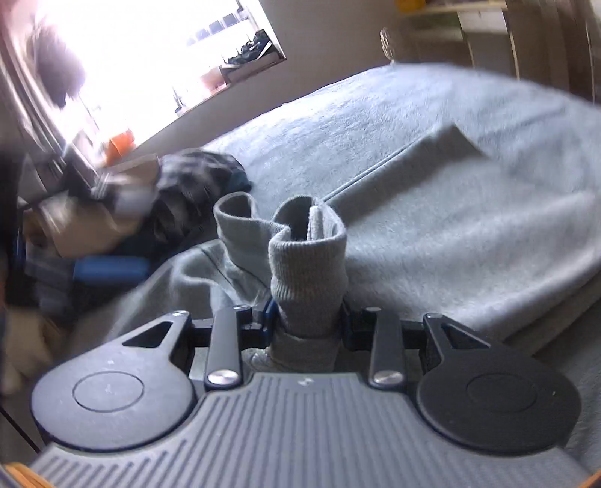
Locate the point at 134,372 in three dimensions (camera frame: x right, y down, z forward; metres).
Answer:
(-0.042, 0.032, 0.055)

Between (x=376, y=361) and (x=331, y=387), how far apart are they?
0.61 inches

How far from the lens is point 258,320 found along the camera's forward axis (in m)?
0.10

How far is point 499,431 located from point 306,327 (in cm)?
7.9

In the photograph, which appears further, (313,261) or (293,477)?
(313,261)

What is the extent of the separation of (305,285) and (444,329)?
0.05m

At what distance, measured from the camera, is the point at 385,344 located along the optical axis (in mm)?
75

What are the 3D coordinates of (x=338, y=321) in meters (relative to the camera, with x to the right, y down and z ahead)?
(0.013, 0.032, 0.109)

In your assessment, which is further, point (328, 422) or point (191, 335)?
point (191, 335)

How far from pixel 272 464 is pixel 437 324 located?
2.62 inches

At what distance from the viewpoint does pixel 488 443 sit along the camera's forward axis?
34 millimetres

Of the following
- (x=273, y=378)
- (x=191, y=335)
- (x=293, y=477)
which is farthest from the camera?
(x=191, y=335)

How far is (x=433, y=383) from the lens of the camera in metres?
0.05

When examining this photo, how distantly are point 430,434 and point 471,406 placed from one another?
0.01 meters

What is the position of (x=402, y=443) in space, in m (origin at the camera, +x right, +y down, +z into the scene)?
(0.018, 0.037, 0.040)

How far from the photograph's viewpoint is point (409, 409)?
0.159 ft

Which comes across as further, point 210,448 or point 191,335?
point 191,335

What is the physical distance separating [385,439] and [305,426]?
16 millimetres

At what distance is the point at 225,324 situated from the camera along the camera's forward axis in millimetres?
87

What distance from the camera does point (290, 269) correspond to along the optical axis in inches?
3.94

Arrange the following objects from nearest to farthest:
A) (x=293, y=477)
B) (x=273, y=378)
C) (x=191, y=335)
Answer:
(x=293, y=477) → (x=273, y=378) → (x=191, y=335)

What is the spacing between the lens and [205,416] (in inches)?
1.84

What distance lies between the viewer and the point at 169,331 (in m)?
0.08
